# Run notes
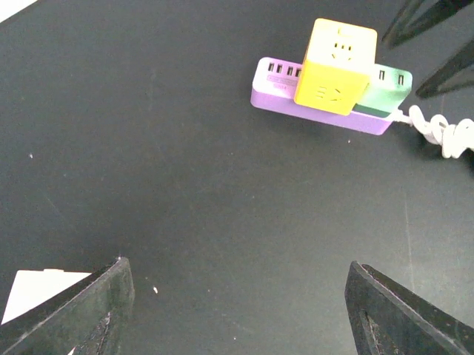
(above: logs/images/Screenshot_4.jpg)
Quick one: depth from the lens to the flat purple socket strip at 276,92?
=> 30.8 centimetres
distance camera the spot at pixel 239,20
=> 38.7 centimetres
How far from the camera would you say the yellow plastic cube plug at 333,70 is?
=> 25.2 centimetres
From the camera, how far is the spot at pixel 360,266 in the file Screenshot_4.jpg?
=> 8.9 centimetres
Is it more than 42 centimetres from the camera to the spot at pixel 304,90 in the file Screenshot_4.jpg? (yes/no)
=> No
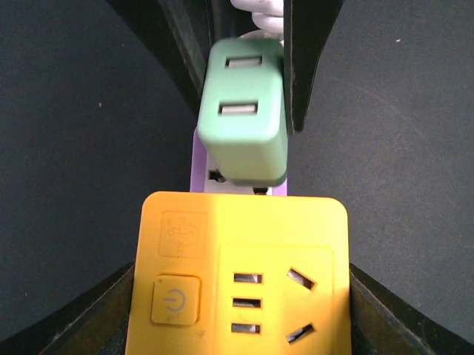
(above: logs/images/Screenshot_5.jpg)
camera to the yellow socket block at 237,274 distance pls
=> 7.8 centimetres
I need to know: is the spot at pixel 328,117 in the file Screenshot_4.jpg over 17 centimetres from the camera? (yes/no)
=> Yes
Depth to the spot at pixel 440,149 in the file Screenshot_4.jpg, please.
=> 32.3 centimetres
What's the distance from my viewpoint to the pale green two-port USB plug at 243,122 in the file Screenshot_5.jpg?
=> 8.7 centimetres
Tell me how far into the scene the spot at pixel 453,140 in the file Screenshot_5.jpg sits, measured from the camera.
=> 17.1 centimetres
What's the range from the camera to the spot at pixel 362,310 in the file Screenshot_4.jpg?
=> 8.2 centimetres
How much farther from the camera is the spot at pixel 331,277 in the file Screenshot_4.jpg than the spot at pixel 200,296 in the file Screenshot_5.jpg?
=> 19.9 centimetres
